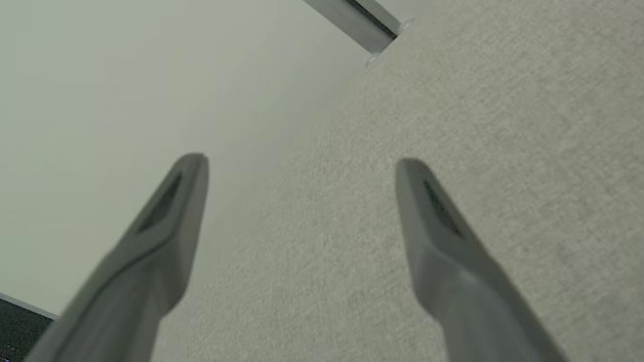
which is deeper point (329, 138) or point (367, 286) Answer: Point (329, 138), I'd say.
How far do you reckon point (367, 286) is from point (297, 247), in centimetres? Answer: 8.9 cm
Which object has the greater depth, point (496, 322) or point (313, 123)? Answer: I think point (313, 123).
Is point (602, 279) farther from the camera than point (92, 94), or is it the other way around? Answer: Point (92, 94) is further away.
